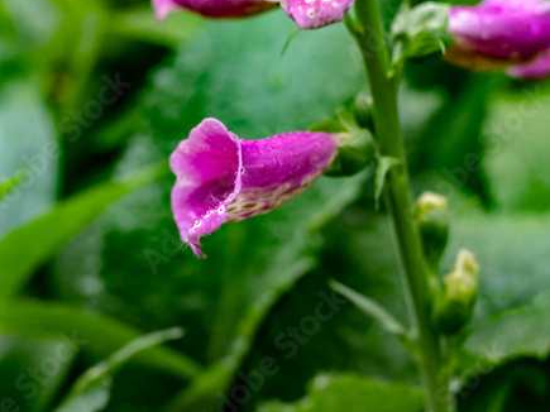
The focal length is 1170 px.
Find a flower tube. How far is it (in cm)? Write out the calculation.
Position in the image: (240, 176)
Opposite edges: (172, 199), (338, 143)
Apparent size = √((338 − 172)² + (199 − 143)²) = 175 px
Real size ≈ 4.3 cm
Distance = focal length × real size / apparent size = 1170 × 4.3 / 175 = 28.7 cm
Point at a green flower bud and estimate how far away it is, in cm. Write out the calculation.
Position in the image: (458, 295)
Opposite edges: (446, 334), (470, 253)
Apparent size = √((470 − 446)² + (334 − 253)²) = 84 px
Real size ≈ 2.3 cm
Distance = focal length × real size / apparent size = 1170 × 2.3 / 84 = 32.0 cm
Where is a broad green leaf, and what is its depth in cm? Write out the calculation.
Position in the image: (233, 250)
Opposite edges: (127, 391), (282, 15)
Apparent size = √((282 − 127)² + (391 − 15)²) = 407 px
Real size ≈ 14.5 cm
Distance = focal length × real size / apparent size = 1170 × 14.5 / 407 = 41.7 cm
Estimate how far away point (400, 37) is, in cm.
30.9
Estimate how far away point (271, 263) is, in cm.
40.6
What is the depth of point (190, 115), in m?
0.419
